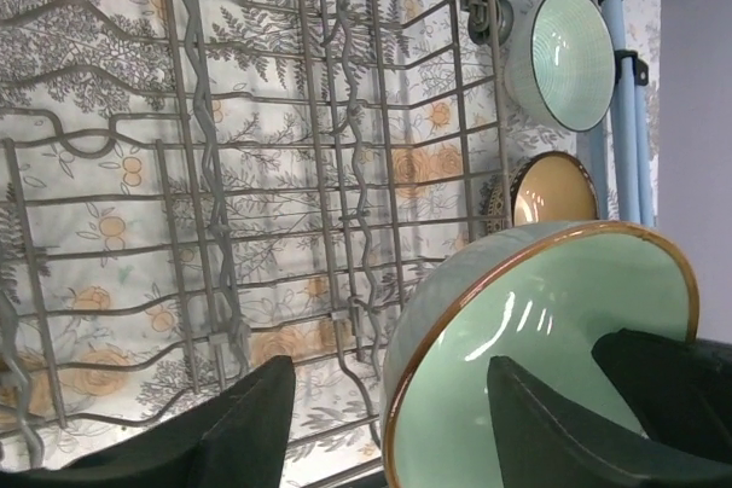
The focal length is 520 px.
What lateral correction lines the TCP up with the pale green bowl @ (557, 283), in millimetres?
Best guess: 60 mm to the right.
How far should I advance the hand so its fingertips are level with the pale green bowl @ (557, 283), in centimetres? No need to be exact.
I'd say 5 cm.
